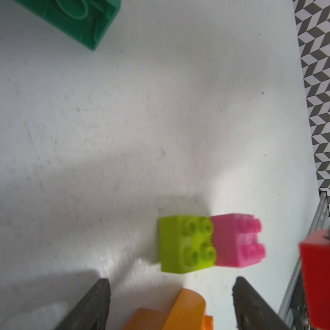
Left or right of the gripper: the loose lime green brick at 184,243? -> Measured against the claw, the loose lime green brick at 184,243 lies right.
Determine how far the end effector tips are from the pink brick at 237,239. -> The distance from the fingertips to the pink brick at 237,239 is 5.8 cm.
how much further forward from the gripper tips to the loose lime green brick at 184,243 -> The along-axis distance from the fingertips to the loose lime green brick at 184,243 works out to 2.2 cm.
